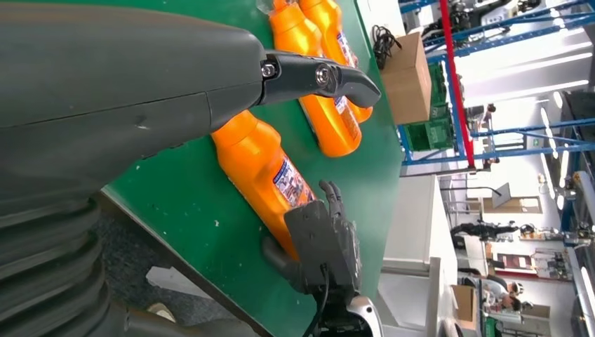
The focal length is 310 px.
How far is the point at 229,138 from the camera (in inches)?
13.82

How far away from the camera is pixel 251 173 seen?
36.6cm
